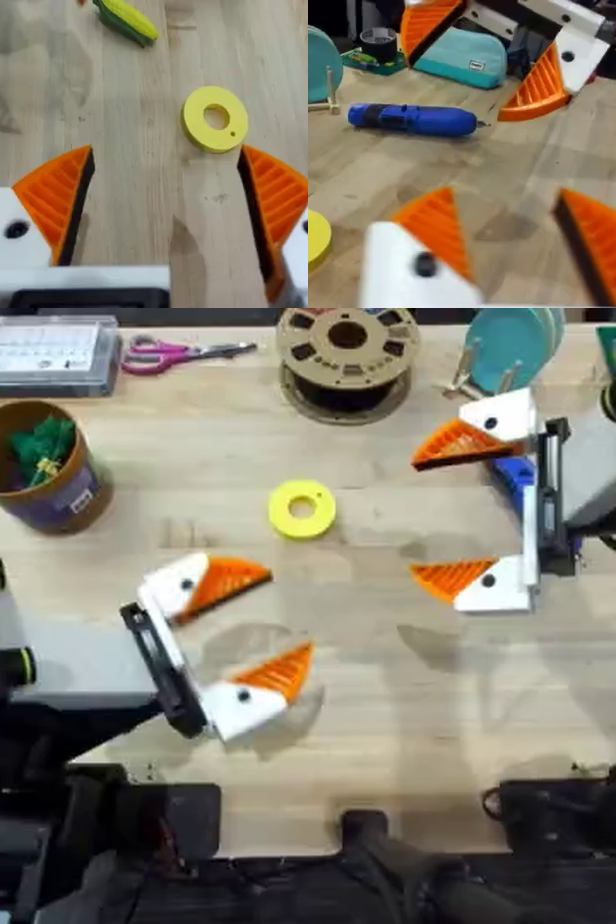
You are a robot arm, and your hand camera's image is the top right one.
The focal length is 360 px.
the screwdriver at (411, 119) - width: 4.4 cm
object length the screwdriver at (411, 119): 20.3 cm
